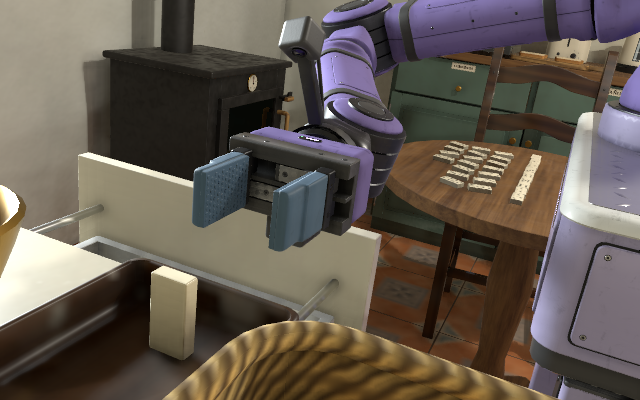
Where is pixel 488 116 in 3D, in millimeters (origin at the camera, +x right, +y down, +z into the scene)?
(611, -303, 2148)

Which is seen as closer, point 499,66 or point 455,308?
point 499,66

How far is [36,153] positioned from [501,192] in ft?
5.177

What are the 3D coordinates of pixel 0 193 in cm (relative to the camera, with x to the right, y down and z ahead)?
(-17.9, -0.4, 33.2)

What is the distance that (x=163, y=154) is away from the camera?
2.097 m

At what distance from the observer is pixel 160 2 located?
2.426m

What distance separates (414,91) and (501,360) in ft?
4.622

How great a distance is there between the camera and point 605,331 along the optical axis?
0.470 m

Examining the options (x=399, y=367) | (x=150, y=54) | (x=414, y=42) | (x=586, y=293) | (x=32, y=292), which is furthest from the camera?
(x=150, y=54)

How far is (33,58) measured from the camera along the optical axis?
1937mm

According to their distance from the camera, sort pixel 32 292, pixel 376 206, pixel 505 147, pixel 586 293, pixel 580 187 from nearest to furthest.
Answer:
pixel 32 292 < pixel 586 293 < pixel 580 187 < pixel 505 147 < pixel 376 206

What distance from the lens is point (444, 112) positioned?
2568 millimetres

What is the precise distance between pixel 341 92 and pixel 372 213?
89.88 inches

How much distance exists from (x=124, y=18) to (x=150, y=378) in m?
2.211

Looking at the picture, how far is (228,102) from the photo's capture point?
2.034 metres

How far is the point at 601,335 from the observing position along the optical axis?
1.550 ft

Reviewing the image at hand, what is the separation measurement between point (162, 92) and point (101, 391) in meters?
1.847

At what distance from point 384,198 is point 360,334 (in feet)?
8.314

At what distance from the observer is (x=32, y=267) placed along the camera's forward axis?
40.8 centimetres

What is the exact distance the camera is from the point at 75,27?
6.766 feet

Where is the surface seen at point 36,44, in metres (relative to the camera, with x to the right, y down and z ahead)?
(-0.926, -0.508, 1.935)

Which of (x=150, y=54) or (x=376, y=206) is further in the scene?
(x=376, y=206)

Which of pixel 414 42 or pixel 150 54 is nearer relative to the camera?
pixel 414 42
